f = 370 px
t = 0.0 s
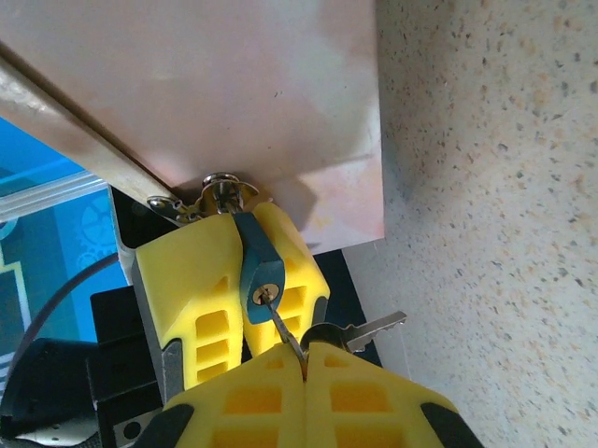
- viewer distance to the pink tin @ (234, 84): 85 mm
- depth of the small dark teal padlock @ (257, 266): 97 mm
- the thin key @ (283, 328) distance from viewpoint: 98 mm
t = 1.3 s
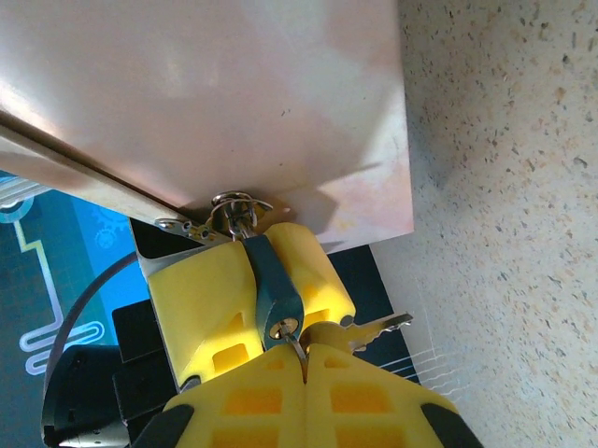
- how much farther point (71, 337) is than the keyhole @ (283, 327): 694 mm
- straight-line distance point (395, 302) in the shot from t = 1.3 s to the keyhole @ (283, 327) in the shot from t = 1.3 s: 551 mm
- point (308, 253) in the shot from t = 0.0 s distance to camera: 116 mm
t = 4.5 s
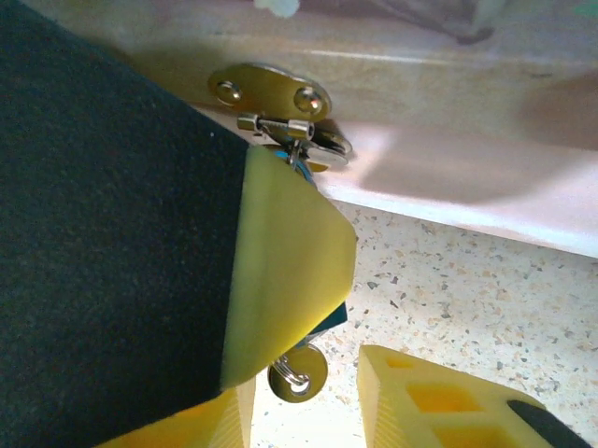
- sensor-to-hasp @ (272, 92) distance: 71 mm
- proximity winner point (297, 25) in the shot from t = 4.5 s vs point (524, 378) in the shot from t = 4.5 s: Point (297, 25) in the shot from t = 4.5 s
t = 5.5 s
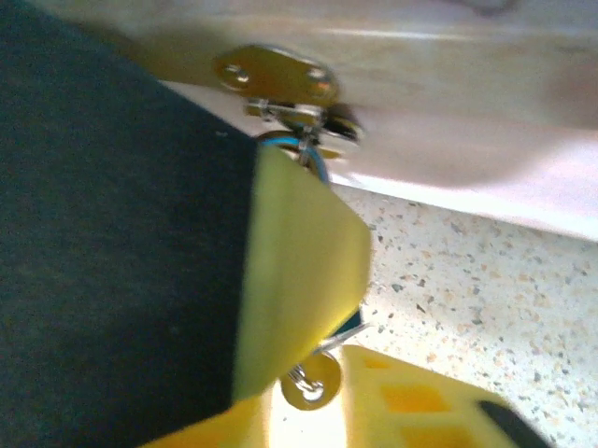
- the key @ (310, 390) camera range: 83 mm
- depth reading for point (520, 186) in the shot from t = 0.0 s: 116 mm
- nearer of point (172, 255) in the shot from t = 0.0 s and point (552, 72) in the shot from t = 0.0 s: Point (552, 72) in the shot from t = 0.0 s
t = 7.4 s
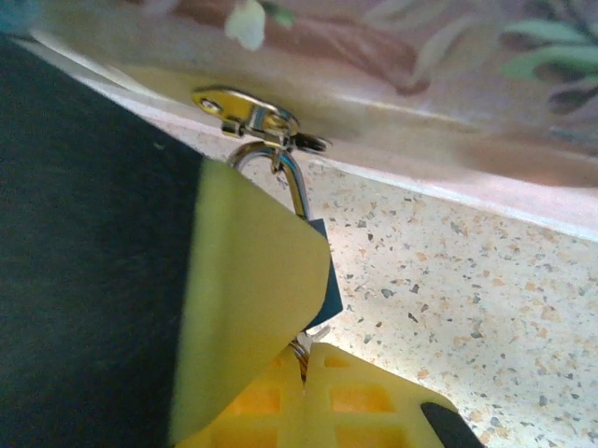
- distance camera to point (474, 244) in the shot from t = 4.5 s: 147 mm
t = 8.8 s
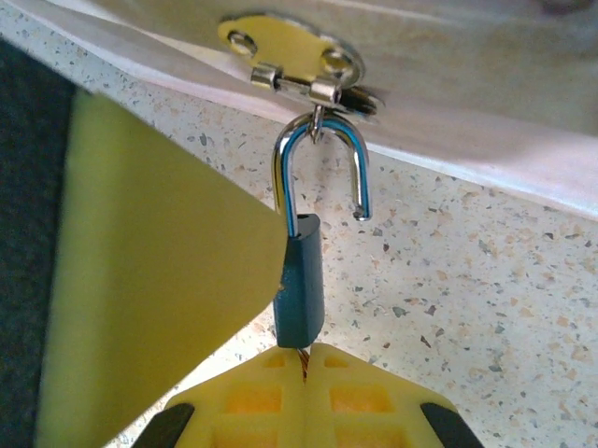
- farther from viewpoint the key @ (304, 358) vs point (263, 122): Point (263, 122)
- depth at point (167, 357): 41 mm
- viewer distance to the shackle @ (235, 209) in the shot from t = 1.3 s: 109 mm
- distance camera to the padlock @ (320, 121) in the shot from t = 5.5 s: 76 mm
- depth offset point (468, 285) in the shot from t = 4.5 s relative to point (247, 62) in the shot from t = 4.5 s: 80 mm
